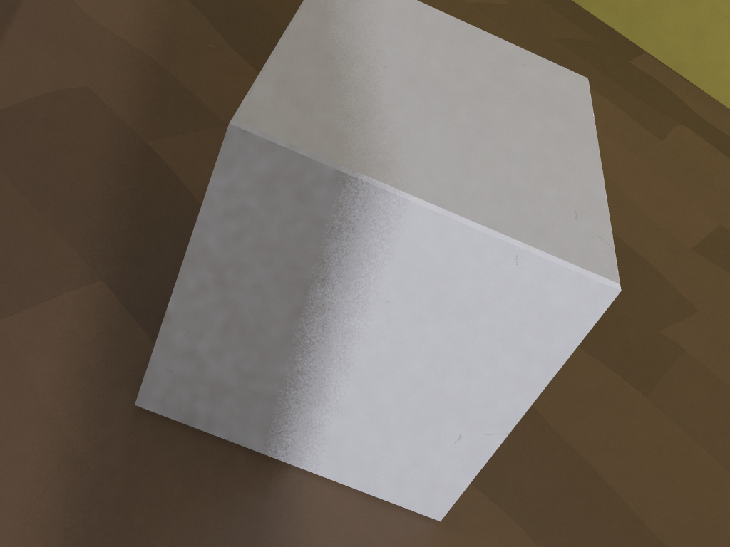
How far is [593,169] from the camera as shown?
20.6 centimetres

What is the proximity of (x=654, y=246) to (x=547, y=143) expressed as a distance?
0.198 meters

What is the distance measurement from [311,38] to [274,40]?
0.657 ft

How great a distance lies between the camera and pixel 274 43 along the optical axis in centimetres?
38.8

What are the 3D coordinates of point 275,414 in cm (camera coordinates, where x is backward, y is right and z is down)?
(-20.7, -2.2, 3.4)

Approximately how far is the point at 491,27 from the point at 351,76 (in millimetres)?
346

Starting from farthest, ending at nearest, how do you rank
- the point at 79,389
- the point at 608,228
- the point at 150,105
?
the point at 150,105 → the point at 79,389 → the point at 608,228

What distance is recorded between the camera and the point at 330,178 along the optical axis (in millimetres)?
165

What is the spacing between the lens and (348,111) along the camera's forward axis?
7.11 inches

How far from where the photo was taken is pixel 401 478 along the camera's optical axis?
0.214 meters

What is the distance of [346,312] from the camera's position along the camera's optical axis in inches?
7.26

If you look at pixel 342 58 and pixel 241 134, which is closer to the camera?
pixel 241 134

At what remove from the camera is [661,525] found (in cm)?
25.3

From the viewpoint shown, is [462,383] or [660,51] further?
[660,51]

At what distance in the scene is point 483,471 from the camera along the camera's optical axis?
242mm

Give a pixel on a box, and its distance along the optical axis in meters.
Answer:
(388, 253), 0.173 meters

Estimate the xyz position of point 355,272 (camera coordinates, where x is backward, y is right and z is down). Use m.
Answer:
(-0.178, -0.002, 0.000)

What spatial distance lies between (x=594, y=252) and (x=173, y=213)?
0.147 metres
